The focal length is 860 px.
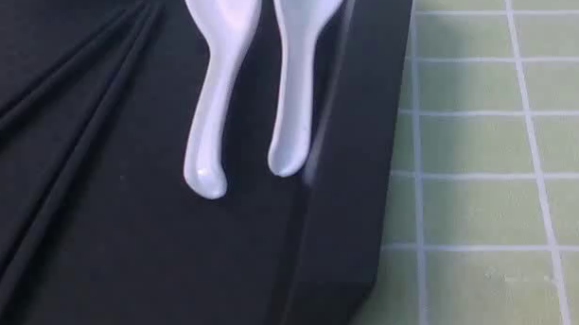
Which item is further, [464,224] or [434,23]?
[434,23]

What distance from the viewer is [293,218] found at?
325 millimetres

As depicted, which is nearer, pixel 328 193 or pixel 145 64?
pixel 328 193

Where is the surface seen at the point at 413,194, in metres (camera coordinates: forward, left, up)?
(0.342, -0.050, -0.013)

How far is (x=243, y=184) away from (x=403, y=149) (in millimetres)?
71

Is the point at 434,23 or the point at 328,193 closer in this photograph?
the point at 328,193

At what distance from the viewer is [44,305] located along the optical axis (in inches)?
11.96

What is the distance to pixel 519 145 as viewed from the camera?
358 millimetres

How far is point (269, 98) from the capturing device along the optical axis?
1.247 ft

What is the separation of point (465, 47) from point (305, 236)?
0.16 metres

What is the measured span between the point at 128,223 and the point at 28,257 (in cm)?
3.6

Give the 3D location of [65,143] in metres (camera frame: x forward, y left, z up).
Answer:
(0.365, 0.091, 0.008)

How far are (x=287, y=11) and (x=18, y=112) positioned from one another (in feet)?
0.40

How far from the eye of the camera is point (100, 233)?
12.86 inches

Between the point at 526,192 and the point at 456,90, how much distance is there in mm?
72

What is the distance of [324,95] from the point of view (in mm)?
369

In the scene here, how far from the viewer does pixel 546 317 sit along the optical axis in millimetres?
291

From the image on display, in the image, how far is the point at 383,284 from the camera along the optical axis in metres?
0.31

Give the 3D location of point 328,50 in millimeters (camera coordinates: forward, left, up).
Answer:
(394, -18, 52)

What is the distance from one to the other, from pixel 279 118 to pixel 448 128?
0.08 meters

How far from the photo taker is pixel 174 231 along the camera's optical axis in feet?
1.06
